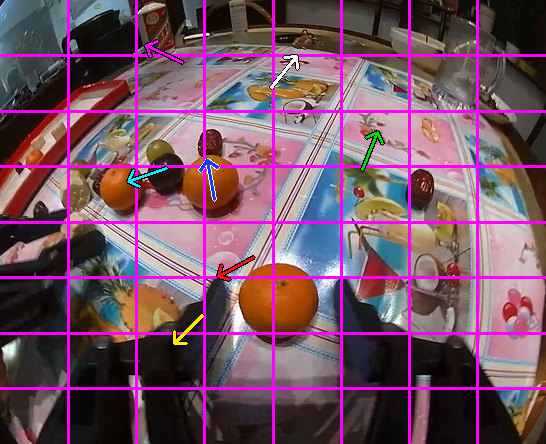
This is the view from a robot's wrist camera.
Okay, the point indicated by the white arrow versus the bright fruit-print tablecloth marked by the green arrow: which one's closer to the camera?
the bright fruit-print tablecloth marked by the green arrow
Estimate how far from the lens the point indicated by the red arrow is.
13.0 centimetres
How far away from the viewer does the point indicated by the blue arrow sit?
13.8 centimetres
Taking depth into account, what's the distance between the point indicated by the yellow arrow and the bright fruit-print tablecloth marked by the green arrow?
22.6 centimetres
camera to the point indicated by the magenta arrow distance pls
38.5 centimetres
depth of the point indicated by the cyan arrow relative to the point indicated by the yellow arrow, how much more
7.5 centimetres
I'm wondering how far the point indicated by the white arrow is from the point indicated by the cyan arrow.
35.0 centimetres
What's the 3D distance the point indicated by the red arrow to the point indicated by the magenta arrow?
59.0 centimetres
